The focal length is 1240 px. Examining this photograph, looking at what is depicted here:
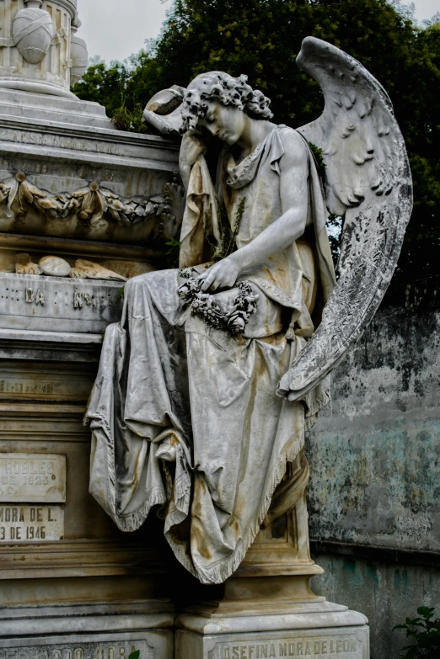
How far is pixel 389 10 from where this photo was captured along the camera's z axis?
21.4 metres

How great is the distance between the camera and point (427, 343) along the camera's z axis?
40.4ft

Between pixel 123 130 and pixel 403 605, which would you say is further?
pixel 403 605

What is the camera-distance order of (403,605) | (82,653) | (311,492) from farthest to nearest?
(311,492) → (403,605) → (82,653)

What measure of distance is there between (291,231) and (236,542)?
172cm

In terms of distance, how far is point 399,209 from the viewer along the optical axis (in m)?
6.94

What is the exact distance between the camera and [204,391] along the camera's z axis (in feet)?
21.5

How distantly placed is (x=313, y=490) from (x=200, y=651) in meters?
7.89

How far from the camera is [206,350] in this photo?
6.60m

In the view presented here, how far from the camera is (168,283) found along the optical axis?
6.92 metres

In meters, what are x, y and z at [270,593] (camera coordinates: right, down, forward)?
(0.27, 1.45, 6.77)

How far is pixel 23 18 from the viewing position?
7617 mm

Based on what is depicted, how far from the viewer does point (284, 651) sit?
6520 mm

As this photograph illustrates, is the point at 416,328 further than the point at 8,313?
Yes

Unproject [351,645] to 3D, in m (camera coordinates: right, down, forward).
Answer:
(0.71, 1.72, 6.71)

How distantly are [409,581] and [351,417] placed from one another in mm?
2141

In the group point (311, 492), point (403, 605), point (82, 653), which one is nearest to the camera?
point (82, 653)

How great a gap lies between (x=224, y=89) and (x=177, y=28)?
49.4 feet

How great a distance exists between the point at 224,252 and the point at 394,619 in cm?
615

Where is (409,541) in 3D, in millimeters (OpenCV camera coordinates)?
(1885, 2116, 12320)

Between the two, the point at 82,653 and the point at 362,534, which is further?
the point at 362,534

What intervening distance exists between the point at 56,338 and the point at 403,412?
651 cm

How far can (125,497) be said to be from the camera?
6602mm
